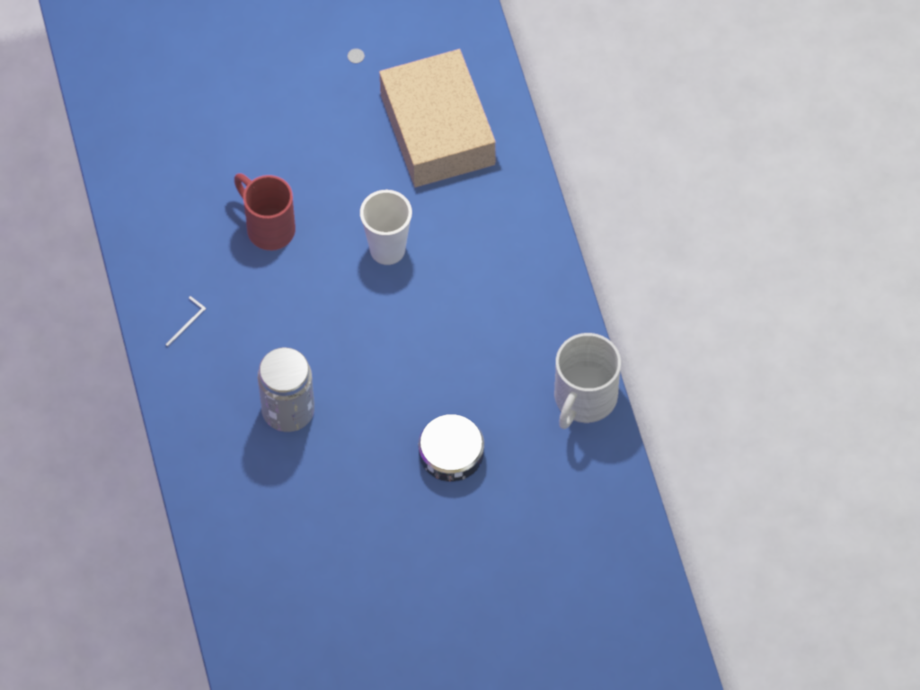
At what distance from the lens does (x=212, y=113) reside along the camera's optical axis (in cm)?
452.9

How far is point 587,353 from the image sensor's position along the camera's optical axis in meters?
4.312

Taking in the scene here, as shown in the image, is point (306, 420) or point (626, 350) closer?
point (306, 420)

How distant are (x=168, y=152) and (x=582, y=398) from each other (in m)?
0.695

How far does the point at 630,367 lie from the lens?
5100 millimetres

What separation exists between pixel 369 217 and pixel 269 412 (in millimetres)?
308

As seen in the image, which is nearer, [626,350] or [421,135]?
[421,135]

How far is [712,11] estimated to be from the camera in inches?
212.48

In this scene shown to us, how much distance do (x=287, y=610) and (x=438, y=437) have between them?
0.300 m

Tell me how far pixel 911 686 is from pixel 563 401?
0.892 m

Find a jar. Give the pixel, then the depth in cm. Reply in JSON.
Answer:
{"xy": [286, 390], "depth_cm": 420.3}

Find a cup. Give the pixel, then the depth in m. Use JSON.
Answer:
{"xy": [386, 225], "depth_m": 4.418}

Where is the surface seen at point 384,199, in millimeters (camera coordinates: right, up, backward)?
(-99, 194, -4368)

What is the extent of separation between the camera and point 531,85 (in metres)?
5.333

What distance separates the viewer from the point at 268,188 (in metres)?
4.406

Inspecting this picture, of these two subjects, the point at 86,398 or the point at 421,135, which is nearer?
the point at 421,135

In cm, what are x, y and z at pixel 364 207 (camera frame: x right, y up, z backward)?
(-12.6, 18.2, -434.8)

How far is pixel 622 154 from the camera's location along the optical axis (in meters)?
5.274

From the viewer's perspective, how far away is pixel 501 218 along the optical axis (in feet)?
14.608
